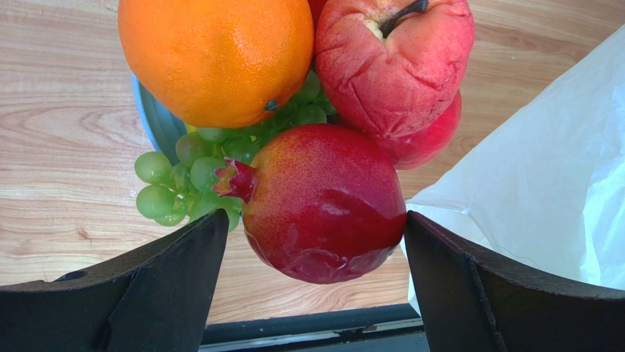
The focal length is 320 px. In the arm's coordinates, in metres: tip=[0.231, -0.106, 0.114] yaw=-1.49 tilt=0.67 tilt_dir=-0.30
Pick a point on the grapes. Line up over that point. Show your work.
Grapes: at (172, 183)
Going straight down, the gripper lands at: (315, 219)
Error right in the picture ~ -0.067 m
Error up in the picture ~ 0.009 m
Picture right, in the arm's axes = (cos(yaw), sin(yaw)) = (cos(-1.49), sin(-1.49)) = (0.081, -0.997)
Picture up, in the arm's axes = (-sin(yaw), cos(yaw)) = (0.997, 0.081)
Move = error right * picture right + error up * picture up = -0.067 * (0.081, -0.997) + 0.009 * (0.997, 0.081) = (0.004, 0.068) m
New position = tip + move = (0.231, -0.106) + (0.004, 0.068) = (0.235, -0.038) m
Length of the move = sqrt(0.004**2 + 0.068**2) = 0.068 m
Already lined up (within 0.02 m)? 0.068 >= 0.02, so no
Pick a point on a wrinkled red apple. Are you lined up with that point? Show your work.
Wrinkled red apple: at (396, 66)
Going straight down, the gripper lands at: (315, 219)
Error right in the picture ~ 0.019 m
Error up in the picture ~ 0.067 m
Picture right, in the arm's axes = (cos(yaw), sin(yaw)) = (cos(-1.49), sin(-1.49)) = (0.081, -0.997)
Picture up, in the arm's axes = (-sin(yaw), cos(yaw)) = (0.997, 0.081)
Move = error right * picture right + error up * picture up = 0.019 * (0.081, -0.997) + 0.067 * (0.997, 0.081) = (0.068, -0.014) m
New position = tip + move = (0.231, -0.106) + (0.068, -0.014) = (0.299, -0.120) m
Length of the move = sqrt(0.068**2 + (-0.014)**2) = 0.069 m
Lined up (within 0.02 m)? 0.069 >= 0.02, so no
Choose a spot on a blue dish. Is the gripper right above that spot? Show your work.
Blue dish: at (151, 118)
Going straight down, the gripper lands at: (315, 219)
Error right in the picture ~ -0.081 m
Error up in the picture ~ 0.043 m
Picture right, in the arm's axes = (cos(yaw), sin(yaw)) = (cos(-1.49), sin(-1.49)) = (0.081, -0.997)
Picture up, in the arm's axes = (-sin(yaw), cos(yaw)) = (0.997, 0.081)
Move = error right * picture right + error up * picture up = -0.081 * (0.081, -0.997) + 0.043 * (0.997, 0.081) = (0.036, 0.084) m
New position = tip + move = (0.231, -0.106) + (0.036, 0.084) = (0.267, -0.022) m
Length of the move = sqrt(0.036**2 + 0.084**2) = 0.091 m
Lined up (within 0.02 m)? 0.091 >= 0.02, so no
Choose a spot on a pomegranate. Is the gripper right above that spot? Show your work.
Pomegranate: at (323, 201)
Going straight down, the gripper lands at: (315, 219)
Error right in the picture ~ -0.006 m, after correcting for the viewing angle (in raw pixels, the point is right of the landing spot)
Error up in the picture ~ 0.019 m
Picture right, in the arm's axes = (cos(yaw), sin(yaw)) = (cos(-1.49), sin(-1.49)) = (0.081, -0.997)
Picture up, in the arm's axes = (-sin(yaw), cos(yaw)) = (0.997, 0.081)
Move = error right * picture right + error up * picture up = -0.006 * (0.081, -0.997) + 0.019 * (0.997, 0.081) = (0.018, 0.008) m
New position = tip + move = (0.231, -0.106) + (0.018, 0.008) = (0.249, -0.098) m
Length of the move = sqrt(0.018**2 + 0.008**2) = 0.01970 m
Lined up (within 0.02 m)? 0.01970 < 0.02, so yes
